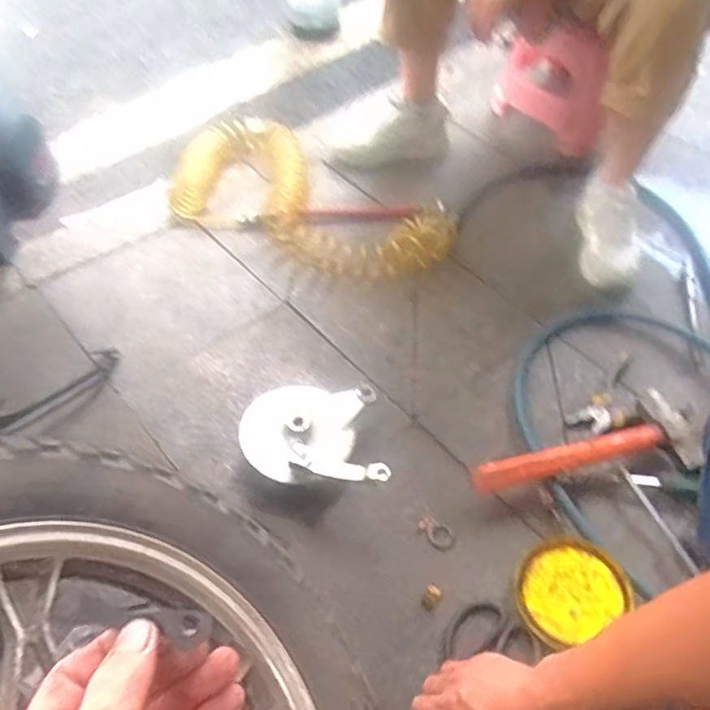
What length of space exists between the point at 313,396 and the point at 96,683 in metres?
0.59

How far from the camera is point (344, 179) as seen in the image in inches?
49.24

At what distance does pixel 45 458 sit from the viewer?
1.558ft

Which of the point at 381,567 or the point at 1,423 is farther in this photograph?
the point at 1,423

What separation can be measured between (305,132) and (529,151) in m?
0.47

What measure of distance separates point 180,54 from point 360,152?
61.8 cm

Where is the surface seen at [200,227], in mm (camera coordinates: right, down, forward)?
(-284, -233, 1140)

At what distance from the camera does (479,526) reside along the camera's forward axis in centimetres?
77.8

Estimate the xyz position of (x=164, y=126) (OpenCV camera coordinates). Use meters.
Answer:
(-0.405, -0.486, 1.320)

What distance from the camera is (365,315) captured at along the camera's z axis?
99.0 cm

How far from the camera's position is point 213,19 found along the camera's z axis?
1.58 metres

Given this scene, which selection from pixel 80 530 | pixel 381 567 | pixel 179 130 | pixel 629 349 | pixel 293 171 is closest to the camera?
pixel 80 530

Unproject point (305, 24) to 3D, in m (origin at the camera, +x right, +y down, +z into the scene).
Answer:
(-0.118, -0.794, 1.495)

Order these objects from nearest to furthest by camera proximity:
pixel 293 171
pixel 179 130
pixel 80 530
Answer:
pixel 80 530
pixel 293 171
pixel 179 130

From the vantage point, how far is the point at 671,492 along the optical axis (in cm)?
80.1

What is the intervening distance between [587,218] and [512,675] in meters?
0.81

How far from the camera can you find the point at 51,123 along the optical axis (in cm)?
133.5

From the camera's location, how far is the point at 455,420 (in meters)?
0.88

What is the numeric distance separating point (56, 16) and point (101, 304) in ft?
3.46

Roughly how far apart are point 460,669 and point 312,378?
1.491 ft

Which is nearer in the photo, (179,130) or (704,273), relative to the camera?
(704,273)

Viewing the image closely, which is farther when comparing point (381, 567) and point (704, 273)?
point (704, 273)

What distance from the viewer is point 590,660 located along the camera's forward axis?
1.525 feet
